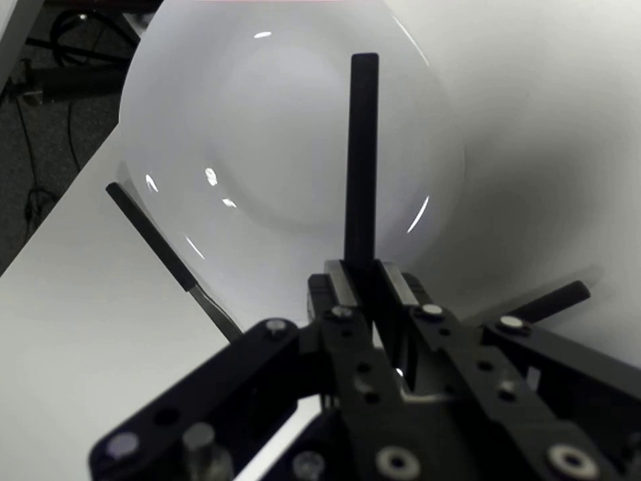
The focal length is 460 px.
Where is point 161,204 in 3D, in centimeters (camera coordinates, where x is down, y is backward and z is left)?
(-2.7, -33.3, 12.0)

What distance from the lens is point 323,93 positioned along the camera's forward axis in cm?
28.2

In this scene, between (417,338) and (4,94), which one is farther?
(4,94)

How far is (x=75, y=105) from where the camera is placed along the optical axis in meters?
1.29

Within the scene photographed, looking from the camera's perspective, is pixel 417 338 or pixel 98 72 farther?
pixel 98 72

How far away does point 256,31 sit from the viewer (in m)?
0.28

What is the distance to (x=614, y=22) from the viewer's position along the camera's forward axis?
224mm

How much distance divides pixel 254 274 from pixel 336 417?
25.0 cm

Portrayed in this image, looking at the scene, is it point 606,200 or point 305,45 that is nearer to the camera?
point 606,200

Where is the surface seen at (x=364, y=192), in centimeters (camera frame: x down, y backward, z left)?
(-1.7, -16.7, -1.6)

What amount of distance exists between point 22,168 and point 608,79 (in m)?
1.69

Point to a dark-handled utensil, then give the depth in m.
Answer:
(363,160), 0.166 m

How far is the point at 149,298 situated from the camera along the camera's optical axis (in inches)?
16.37

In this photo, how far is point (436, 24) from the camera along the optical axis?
0.25 meters

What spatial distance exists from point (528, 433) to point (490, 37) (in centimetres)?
21.9

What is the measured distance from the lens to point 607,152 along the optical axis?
24.3 cm

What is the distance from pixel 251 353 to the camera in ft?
0.35

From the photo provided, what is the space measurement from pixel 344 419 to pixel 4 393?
72.1 centimetres
